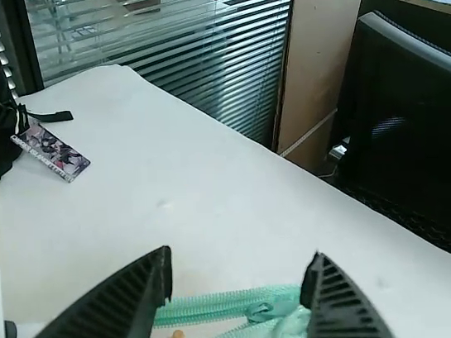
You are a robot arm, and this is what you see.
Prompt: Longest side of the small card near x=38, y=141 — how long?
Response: 93 mm

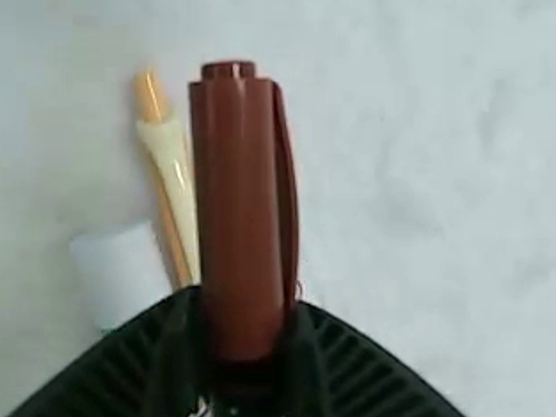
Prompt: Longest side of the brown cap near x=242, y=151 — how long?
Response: 47 mm

